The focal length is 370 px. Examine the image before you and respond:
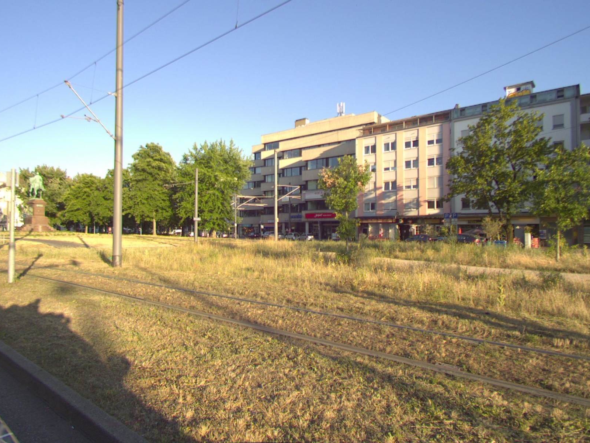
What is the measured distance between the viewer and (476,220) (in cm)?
4949

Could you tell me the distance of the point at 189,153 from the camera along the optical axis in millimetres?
57496

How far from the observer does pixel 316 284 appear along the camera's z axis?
1101 centimetres

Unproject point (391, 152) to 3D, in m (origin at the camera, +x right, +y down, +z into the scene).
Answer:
(14.48, -10.17, 56.84)

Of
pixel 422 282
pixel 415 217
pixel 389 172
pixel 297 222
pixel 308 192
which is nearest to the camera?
pixel 422 282

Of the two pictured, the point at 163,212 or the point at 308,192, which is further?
the point at 308,192

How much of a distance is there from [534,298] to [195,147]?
191 ft

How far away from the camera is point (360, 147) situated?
5985 centimetres

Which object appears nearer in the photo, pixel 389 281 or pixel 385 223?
pixel 389 281

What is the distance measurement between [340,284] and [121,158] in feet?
34.1

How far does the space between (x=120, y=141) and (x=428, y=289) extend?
500 inches

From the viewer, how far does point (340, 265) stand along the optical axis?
51.2 feet

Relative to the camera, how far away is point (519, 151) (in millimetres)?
35774

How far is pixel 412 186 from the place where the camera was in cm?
5502

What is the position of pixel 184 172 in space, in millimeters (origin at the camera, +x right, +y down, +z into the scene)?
(-17479, -7443, 57051)

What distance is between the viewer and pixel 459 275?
39.3 ft

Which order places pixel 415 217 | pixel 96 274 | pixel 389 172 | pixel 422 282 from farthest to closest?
pixel 389 172 > pixel 415 217 > pixel 96 274 > pixel 422 282

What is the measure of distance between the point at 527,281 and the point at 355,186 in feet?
24.5

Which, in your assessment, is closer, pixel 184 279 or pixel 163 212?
pixel 184 279

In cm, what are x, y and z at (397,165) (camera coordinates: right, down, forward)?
(1512, -814, 5613)

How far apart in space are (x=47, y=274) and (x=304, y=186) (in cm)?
6820

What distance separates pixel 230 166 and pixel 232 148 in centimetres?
317

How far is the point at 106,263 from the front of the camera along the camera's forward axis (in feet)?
58.4
